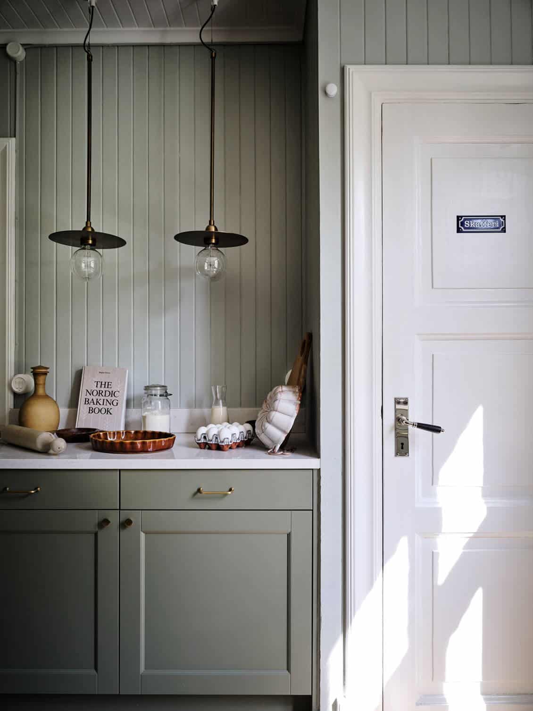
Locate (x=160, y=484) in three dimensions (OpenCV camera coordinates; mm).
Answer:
(-361, 437, 1624)

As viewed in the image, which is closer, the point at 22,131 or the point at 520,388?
the point at 520,388

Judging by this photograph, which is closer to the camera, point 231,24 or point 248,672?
point 248,672

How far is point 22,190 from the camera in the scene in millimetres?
2178

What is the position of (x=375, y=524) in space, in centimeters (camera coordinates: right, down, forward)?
(37, 57, 161)

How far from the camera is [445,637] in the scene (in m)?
1.62

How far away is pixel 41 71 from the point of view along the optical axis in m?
2.17

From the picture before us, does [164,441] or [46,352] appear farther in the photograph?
[46,352]

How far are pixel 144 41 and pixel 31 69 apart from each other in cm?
53

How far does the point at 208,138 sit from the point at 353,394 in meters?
1.36

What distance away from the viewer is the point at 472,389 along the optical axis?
164cm

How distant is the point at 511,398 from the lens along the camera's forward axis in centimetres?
164

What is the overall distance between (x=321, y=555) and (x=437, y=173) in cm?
136

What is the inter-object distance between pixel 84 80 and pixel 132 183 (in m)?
0.52

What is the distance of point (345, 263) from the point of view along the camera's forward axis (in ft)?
5.32

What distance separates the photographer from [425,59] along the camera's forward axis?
5.34ft

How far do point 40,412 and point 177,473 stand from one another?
77 cm

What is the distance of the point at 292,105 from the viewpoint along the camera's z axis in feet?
7.05

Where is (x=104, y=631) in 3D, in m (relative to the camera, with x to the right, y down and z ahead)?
(-0.55, 0.93, 1.62)

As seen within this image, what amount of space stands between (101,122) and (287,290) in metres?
1.14

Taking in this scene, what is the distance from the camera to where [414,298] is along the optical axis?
1.63 m
